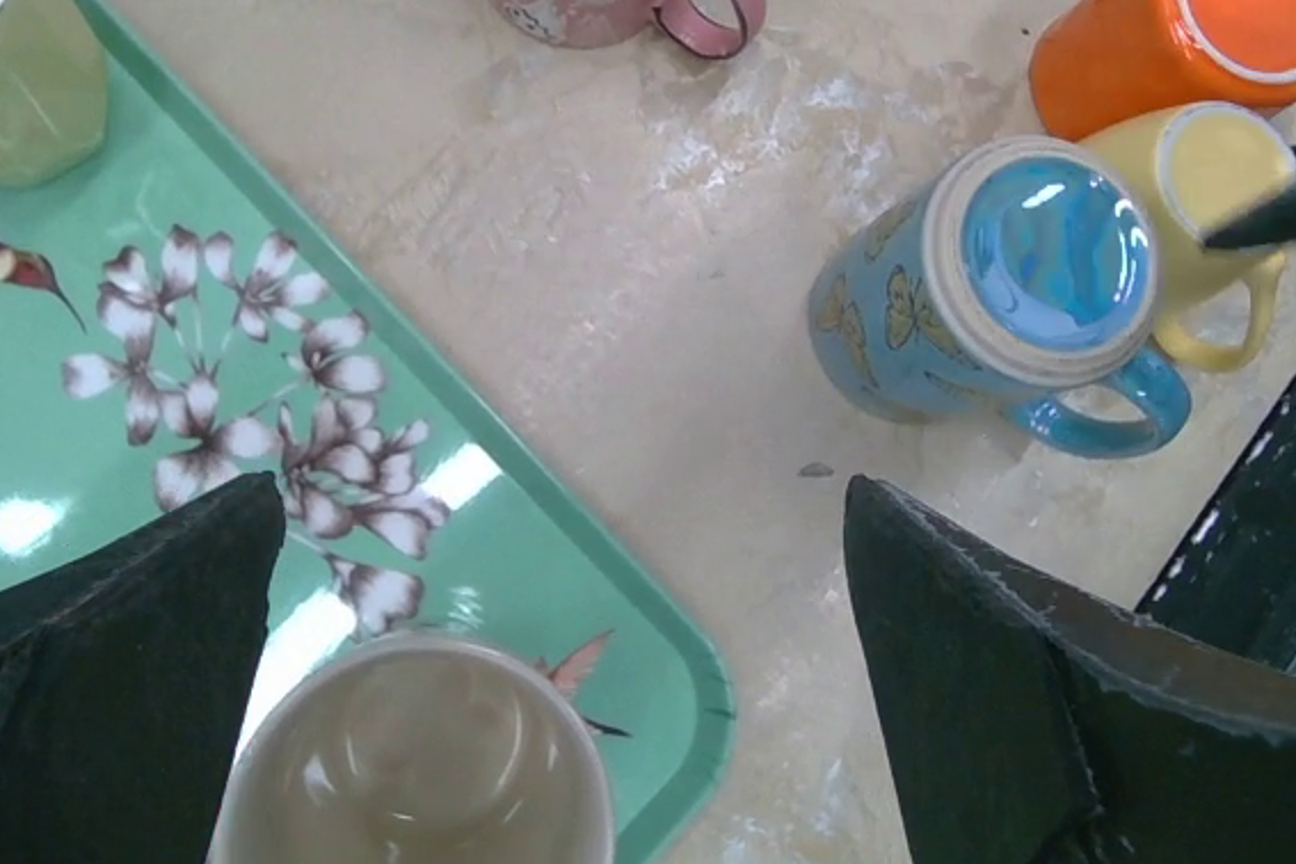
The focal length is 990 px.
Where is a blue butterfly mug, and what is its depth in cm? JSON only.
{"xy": [986, 298], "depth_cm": 30.4}
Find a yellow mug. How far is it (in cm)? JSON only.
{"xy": [1201, 156], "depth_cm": 33.6}
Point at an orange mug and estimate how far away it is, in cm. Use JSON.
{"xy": [1208, 28], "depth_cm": 36.8}
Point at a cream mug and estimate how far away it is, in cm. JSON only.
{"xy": [419, 766], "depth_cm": 24.2}
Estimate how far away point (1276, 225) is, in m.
0.245
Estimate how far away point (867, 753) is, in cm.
38.4
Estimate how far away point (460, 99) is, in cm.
41.3
